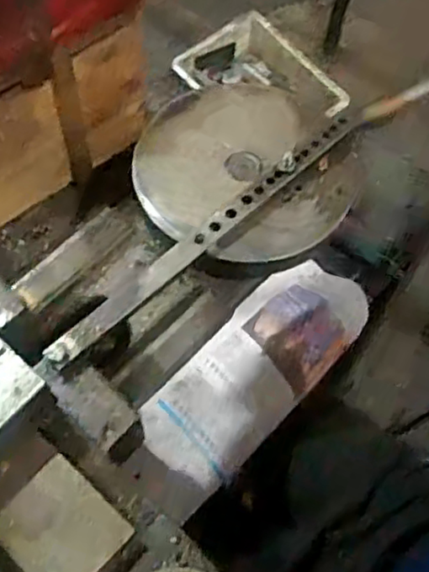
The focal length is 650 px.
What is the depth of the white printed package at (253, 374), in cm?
61.7
